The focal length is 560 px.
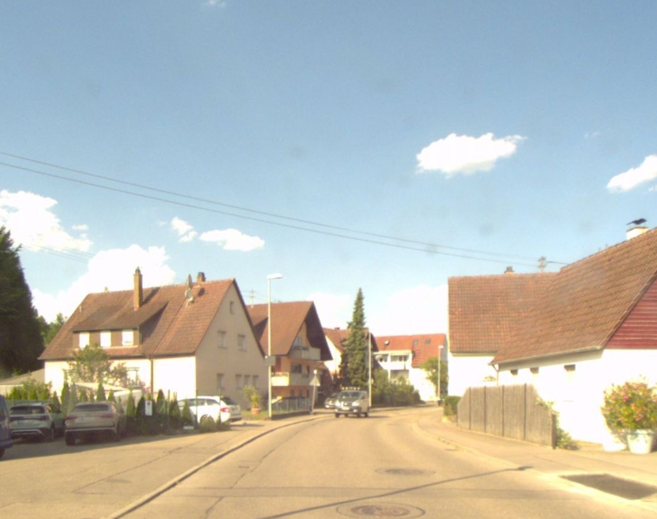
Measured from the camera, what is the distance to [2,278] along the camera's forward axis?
4256cm

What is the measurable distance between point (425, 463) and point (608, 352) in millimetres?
6465

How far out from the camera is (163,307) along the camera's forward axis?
39.2 metres

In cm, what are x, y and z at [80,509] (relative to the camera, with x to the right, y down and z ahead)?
(-360, 353, 736)

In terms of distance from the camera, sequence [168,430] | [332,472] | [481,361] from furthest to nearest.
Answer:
[481,361] > [168,430] > [332,472]

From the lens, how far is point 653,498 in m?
8.89

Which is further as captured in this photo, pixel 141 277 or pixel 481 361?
pixel 141 277

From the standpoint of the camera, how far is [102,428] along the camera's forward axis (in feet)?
61.0

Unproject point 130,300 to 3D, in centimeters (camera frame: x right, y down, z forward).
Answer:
(-1492, 303, 4206)

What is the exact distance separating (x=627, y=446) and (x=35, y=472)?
1566cm

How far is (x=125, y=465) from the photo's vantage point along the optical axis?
11572 mm

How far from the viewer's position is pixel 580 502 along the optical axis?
29.0 ft

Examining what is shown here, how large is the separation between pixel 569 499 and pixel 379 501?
3388 mm

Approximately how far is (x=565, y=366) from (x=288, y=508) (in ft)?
44.9

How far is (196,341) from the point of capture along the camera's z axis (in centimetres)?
3525

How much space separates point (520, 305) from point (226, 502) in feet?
111

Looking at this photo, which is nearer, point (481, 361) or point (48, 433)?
point (48, 433)

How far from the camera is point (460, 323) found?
1506 inches

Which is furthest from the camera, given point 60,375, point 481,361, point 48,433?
point 60,375

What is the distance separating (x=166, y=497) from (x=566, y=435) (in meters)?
14.1

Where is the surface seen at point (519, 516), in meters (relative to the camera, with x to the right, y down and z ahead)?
(2.79, 3.67, 7.59)

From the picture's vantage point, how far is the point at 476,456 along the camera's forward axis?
15253mm
